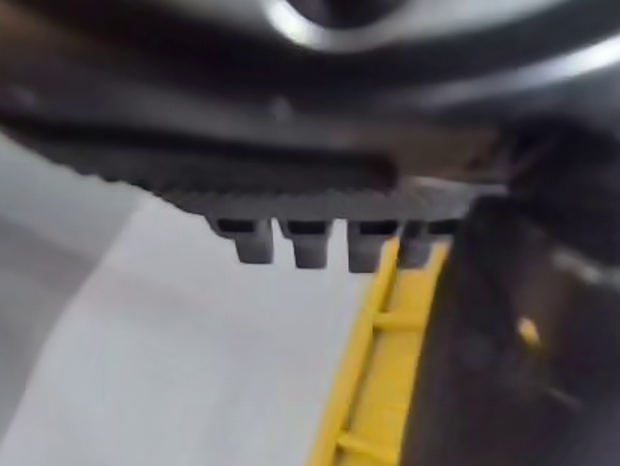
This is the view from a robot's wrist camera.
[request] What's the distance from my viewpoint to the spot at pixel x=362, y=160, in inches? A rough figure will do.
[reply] Depth: 3 in.
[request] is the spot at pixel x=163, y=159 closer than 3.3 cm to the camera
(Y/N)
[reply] N
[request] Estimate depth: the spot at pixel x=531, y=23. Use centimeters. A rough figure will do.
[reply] The camera is 5 cm from the spot at pixel x=531, y=23.
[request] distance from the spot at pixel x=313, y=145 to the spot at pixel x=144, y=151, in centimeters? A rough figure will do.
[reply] Just about 2 cm.
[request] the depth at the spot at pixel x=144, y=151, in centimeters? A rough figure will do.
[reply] Somewhere near 7 cm.
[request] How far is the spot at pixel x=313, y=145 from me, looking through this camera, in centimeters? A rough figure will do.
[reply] It's 6 cm away.
